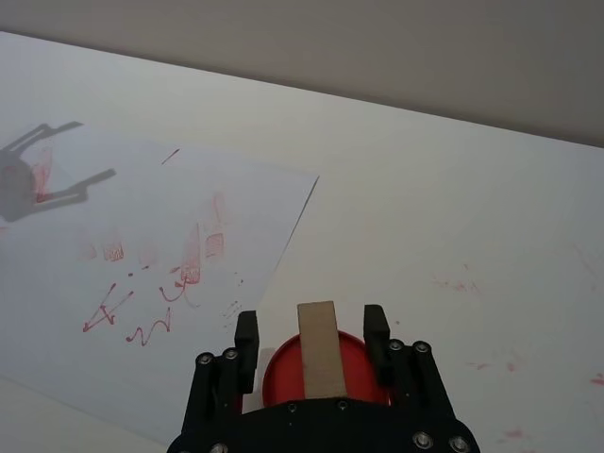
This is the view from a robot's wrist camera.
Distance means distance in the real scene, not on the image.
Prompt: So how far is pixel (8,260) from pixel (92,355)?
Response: 105 millimetres.

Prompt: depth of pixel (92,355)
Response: 209 millimetres.

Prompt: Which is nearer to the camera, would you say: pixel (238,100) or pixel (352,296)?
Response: Pixel (352,296).

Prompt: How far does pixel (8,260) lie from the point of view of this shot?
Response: 251 millimetres.

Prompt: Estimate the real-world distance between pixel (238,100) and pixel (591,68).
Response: 298 millimetres.

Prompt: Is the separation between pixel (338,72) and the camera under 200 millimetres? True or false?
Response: False.

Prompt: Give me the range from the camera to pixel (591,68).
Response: 292 millimetres.

